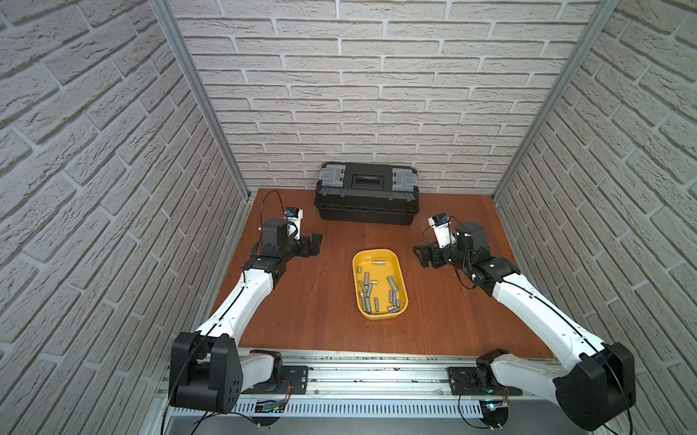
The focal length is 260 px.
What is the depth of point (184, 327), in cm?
84.8
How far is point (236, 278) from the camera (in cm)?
96.1
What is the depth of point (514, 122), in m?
0.990
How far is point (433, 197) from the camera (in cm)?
123.2
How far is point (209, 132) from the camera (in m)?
0.979
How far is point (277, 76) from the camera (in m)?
0.863
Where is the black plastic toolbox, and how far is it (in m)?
(350, 192), 1.006 m
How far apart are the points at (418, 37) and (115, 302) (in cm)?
104.2
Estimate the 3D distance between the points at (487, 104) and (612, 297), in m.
0.696
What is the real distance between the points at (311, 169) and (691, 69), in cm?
108.2
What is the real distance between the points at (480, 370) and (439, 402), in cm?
16.3
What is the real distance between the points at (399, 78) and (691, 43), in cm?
64.4
